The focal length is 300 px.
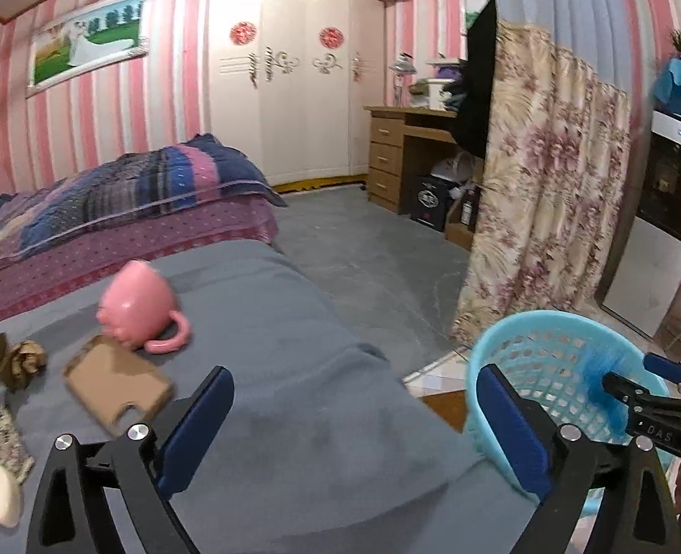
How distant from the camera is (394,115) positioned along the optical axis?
1774 mm

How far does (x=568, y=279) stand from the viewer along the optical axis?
3.049ft

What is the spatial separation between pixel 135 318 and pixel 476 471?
1.033ft

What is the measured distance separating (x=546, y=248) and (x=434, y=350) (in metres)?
0.490

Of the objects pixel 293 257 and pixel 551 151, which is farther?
pixel 293 257

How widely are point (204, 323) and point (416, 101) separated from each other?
2.279 meters

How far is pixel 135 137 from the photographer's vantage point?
83.02 inches

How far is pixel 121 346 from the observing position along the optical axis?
0.253 meters

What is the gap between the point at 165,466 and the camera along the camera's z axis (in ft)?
0.188

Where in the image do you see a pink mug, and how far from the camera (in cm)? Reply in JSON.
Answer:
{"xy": [136, 306], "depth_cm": 24.5}

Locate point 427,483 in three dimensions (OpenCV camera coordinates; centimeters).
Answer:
(5.6, 13.4, 16.0)

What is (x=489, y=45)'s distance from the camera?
0.823 m

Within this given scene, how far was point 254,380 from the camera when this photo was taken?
0.235 metres

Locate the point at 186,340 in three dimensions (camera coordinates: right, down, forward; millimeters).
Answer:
(-155, 62, 274)

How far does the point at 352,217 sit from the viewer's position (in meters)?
2.001

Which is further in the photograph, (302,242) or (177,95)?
(177,95)

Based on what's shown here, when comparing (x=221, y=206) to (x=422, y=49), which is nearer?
(x=221, y=206)

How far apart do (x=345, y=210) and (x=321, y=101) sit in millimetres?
1051
